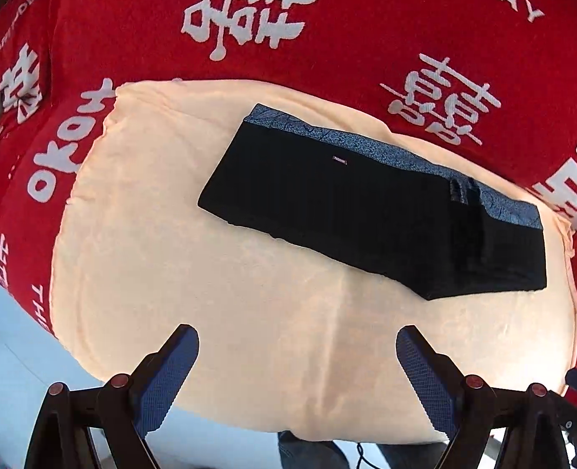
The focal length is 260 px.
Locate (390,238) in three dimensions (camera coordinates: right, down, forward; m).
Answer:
(0.133, 0.004, 0.318)

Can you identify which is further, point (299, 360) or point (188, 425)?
point (188, 425)

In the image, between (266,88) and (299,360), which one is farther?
(266,88)

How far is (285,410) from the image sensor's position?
27.4 centimetres

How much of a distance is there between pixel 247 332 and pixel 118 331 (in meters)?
0.179

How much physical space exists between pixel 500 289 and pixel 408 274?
0.641 ft

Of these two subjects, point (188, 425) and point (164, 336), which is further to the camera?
point (188, 425)

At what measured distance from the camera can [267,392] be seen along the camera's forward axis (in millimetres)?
274

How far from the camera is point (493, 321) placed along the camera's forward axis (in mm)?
295

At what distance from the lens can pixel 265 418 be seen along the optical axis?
276 mm

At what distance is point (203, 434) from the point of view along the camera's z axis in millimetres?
633

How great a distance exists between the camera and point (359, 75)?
330mm

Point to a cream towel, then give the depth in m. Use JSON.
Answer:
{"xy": [219, 296], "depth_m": 0.292}

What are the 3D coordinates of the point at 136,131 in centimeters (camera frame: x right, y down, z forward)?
(-24.8, -17.3, 34.5)

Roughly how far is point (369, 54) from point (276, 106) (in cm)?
16.8

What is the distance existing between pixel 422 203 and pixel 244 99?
321mm

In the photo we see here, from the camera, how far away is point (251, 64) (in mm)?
342

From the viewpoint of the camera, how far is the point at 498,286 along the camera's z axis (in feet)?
0.992
